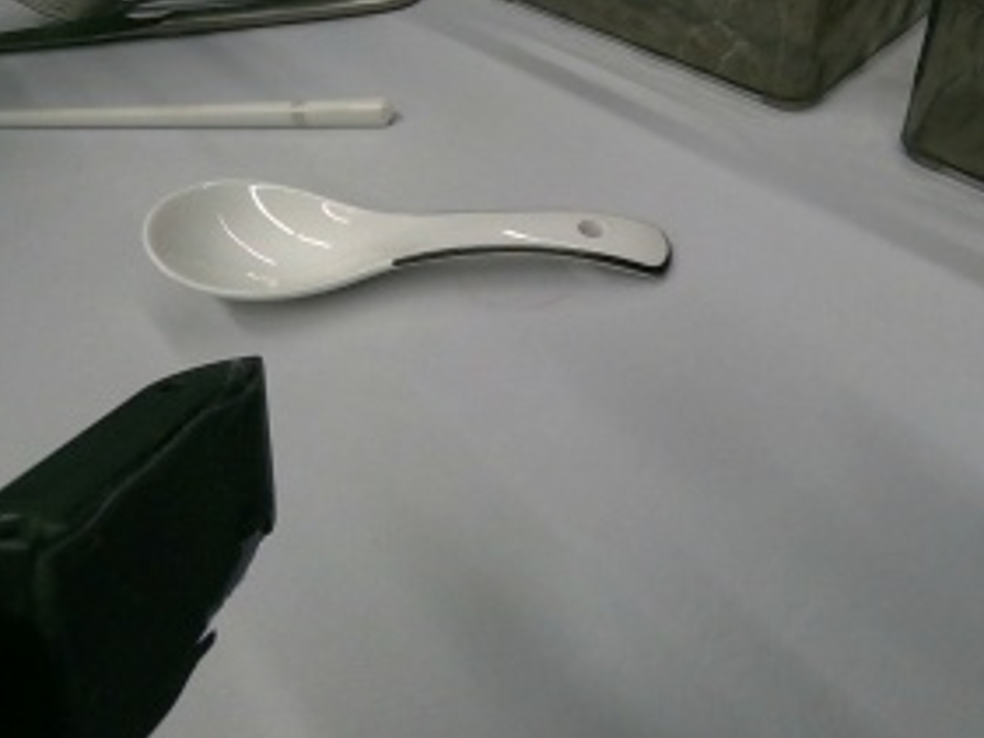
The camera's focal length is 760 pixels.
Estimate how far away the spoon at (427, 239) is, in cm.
19.4
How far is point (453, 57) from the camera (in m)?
0.28
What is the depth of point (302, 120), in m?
0.26
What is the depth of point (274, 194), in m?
0.21
